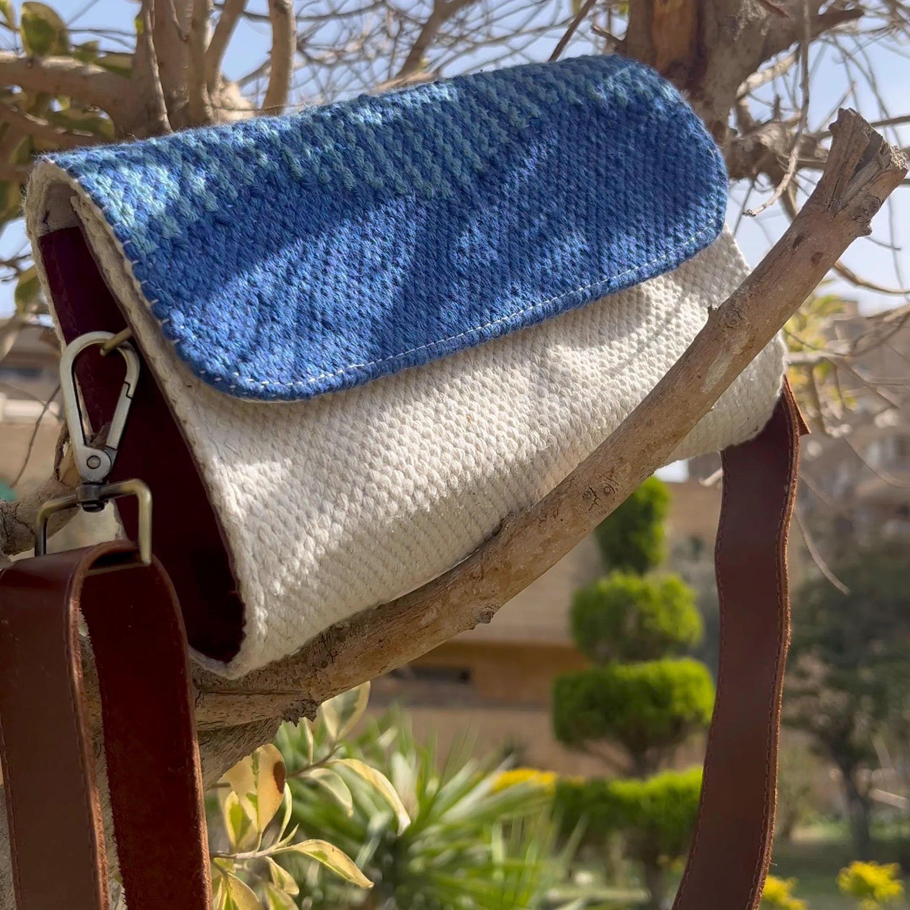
[INFO] line length the cream woven bag body at x=393, y=325 to the tree branch at x=599, y=472 (cm): 8
[INFO] camera-to-metal strap buckle distance (cm): 44
[INFO] the cream woven bag body distance from lens (cm): 49
